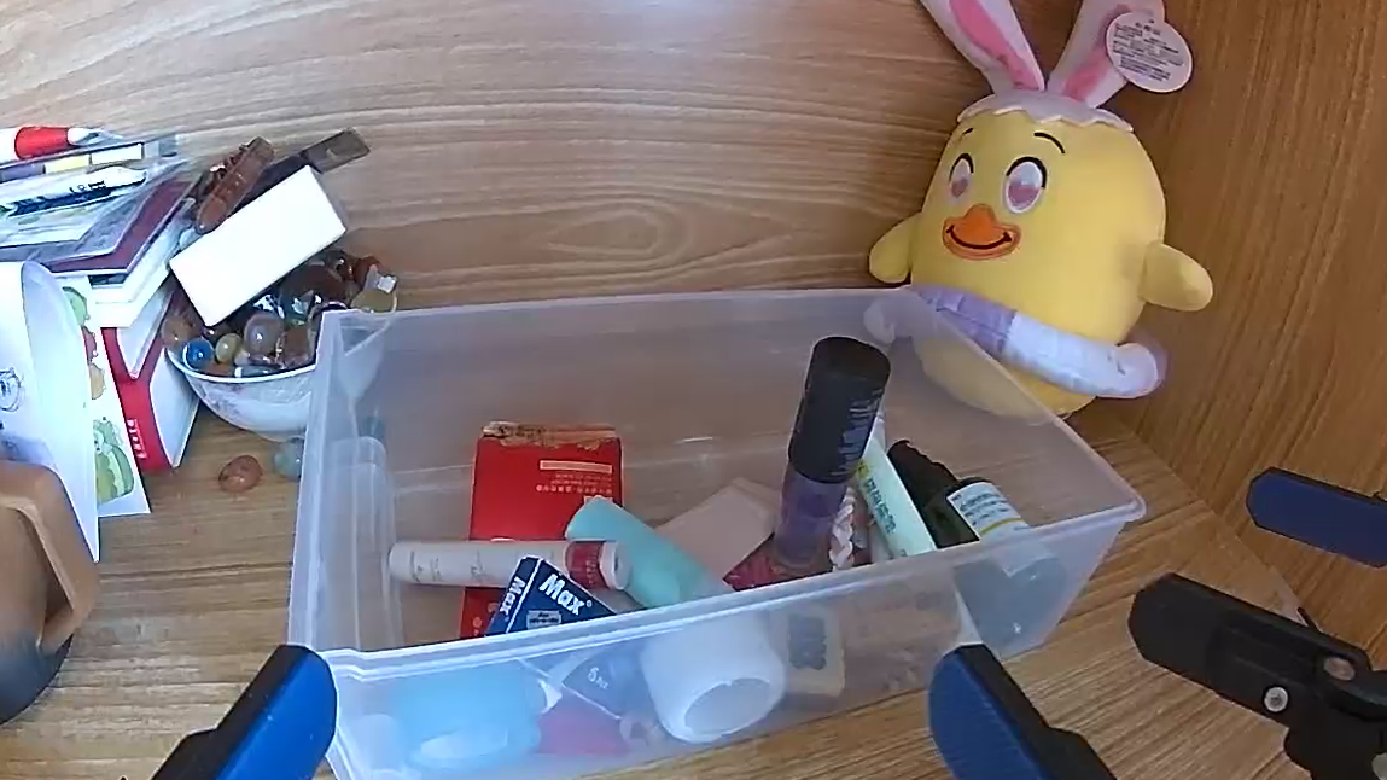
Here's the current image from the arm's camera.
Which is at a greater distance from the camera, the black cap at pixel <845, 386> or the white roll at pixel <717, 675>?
the black cap
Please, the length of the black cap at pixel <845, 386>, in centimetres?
4.9 cm
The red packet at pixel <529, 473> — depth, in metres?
0.270 m
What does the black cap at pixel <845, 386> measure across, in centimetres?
2.5 cm
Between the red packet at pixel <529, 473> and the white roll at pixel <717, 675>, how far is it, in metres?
0.116 m
